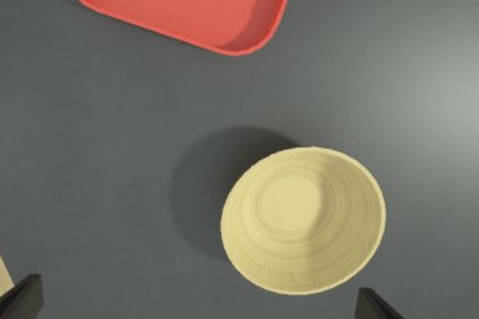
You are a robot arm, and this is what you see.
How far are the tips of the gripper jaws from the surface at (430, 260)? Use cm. 32.4 cm
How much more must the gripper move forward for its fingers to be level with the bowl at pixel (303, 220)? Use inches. 8.2 in
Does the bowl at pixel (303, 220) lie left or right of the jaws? right
